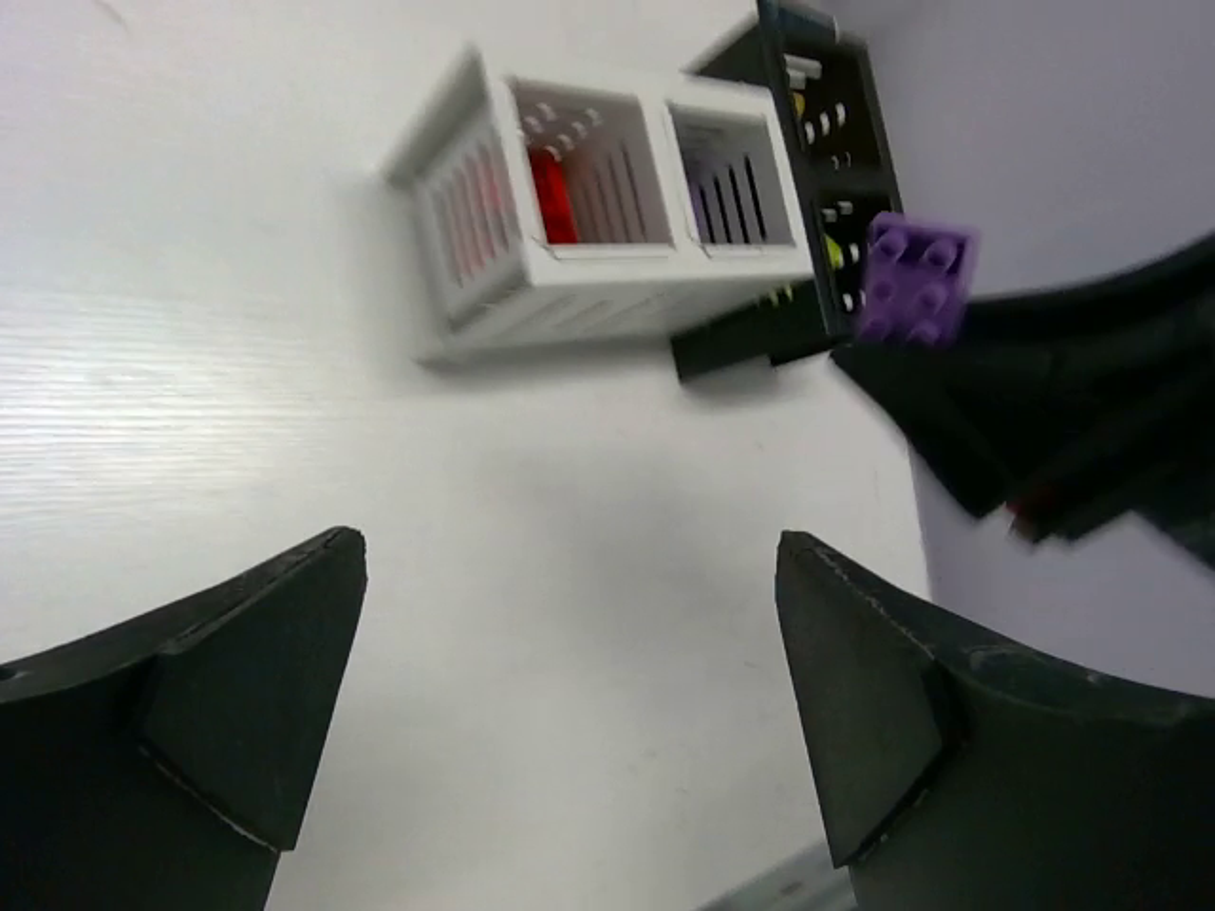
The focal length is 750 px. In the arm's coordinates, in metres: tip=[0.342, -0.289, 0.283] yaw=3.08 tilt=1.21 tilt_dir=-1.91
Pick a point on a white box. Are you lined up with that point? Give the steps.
White box: at (672, 162)
Spot straight below the gripper: (265, 599)
Error right in the image ~ 0.134 m
Error up in the image ~ 0.210 m
Image right, in the arm's axes = (cos(yaw), sin(yaw)) = (cos(3.08), sin(3.08)) = (-0.998, 0.062)
Image up, in the arm's axes = (-sin(yaw), cos(yaw)) = (-0.062, -0.998)
Move = error right * image right + error up * image up = 0.134 * (-0.998, 0.062) + 0.210 * (-0.062, -0.998) = (-0.147, -0.201) m
New position = tip + move = (0.342, -0.289) + (-0.147, -0.201) = (0.195, -0.490) m
Distance to move = sqrt((-0.147)**2 + (-0.201)**2) = 0.249 m
Lined up (within 0.02 m)? 0.249 >= 0.02, so no
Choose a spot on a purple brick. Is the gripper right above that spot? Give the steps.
Purple brick: at (921, 260)
Spot straight below the gripper: (265, 599)
Error right in the image ~ 0.144 m
Error up in the image ~ 0.109 m
Image right, in the arm's axes = (cos(yaw), sin(yaw)) = (cos(3.08), sin(3.08)) = (-0.998, 0.062)
Image up, in the arm's axes = (-sin(yaw), cos(yaw)) = (-0.062, -0.998)
Move = error right * image right + error up * image up = 0.144 * (-0.998, 0.062) + 0.109 * (-0.062, -0.998) = (-0.150, -0.100) m
New position = tip + move = (0.342, -0.289) + (-0.150, -0.100) = (0.192, -0.389) m
Distance to move = sqrt((-0.150)**2 + (-0.100)**2) = 0.180 m
Lined up (within 0.02 m)? 0.180 >= 0.02, so no
